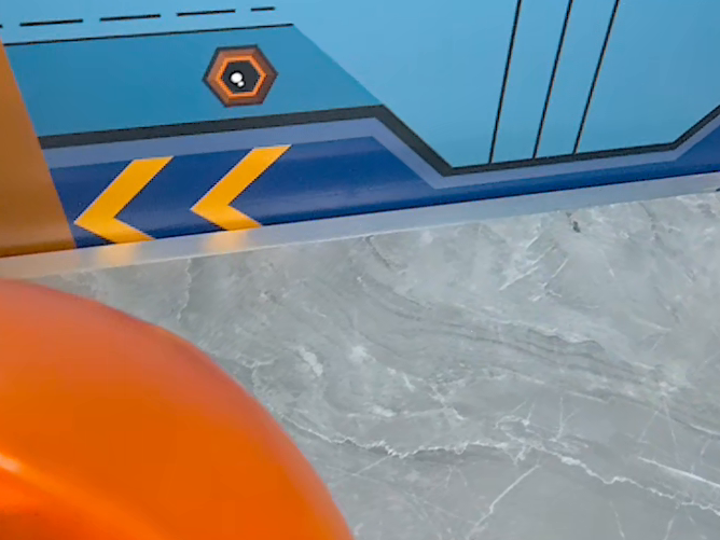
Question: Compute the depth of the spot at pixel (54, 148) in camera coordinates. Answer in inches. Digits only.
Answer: 19.5

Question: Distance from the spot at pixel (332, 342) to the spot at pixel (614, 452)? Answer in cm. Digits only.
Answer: 19.0

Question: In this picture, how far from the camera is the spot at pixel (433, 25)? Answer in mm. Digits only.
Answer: 481

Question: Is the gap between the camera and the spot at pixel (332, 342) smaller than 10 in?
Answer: No

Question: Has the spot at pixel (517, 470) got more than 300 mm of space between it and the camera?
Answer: Yes

